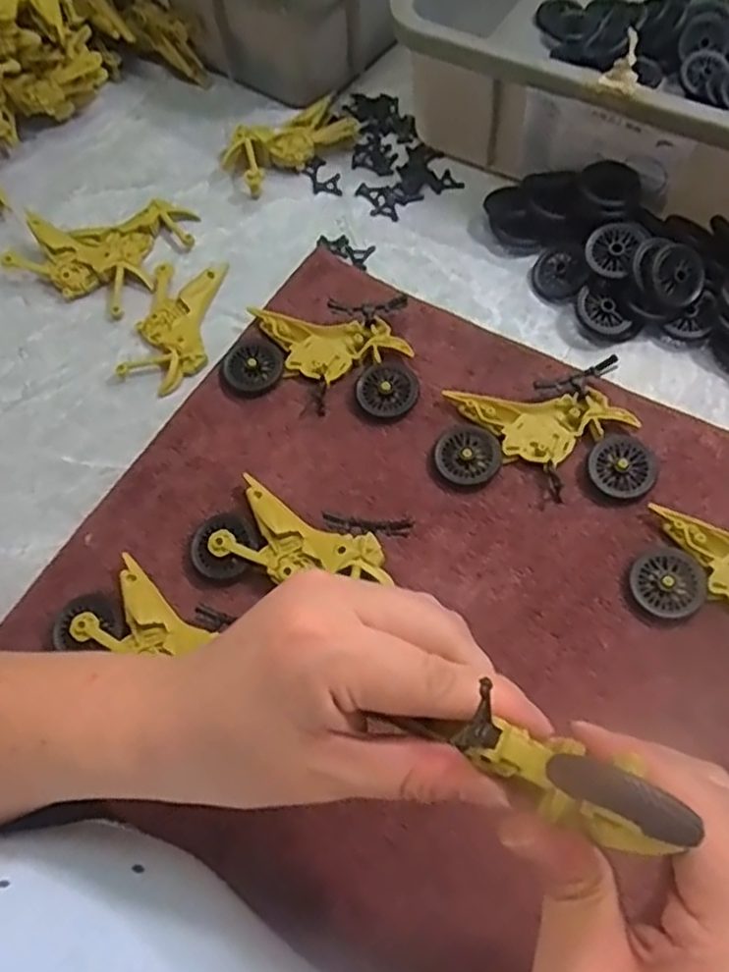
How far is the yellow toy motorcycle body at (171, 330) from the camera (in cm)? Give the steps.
Edges: (213, 267), (162, 397)
Real size: about 9.1 cm
Size in the image = sqrt((213 - 162)^2 + (397 - 267)^2) = 140 px
Focal length: about 730 px
Distance = focal length * real size / size in the image = 730 * 9.1 / 140 = 47.5 cm
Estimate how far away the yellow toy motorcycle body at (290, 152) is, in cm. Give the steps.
Edges: (220, 161), (333, 96)
Real size: about 9.6 cm
Size in the image = sqrt((333 - 220)^2 + (161 - 96)^2) = 130 px
Distance = focal length * real size / size in the image = 730 * 9.6 / 130 = 53.9 cm
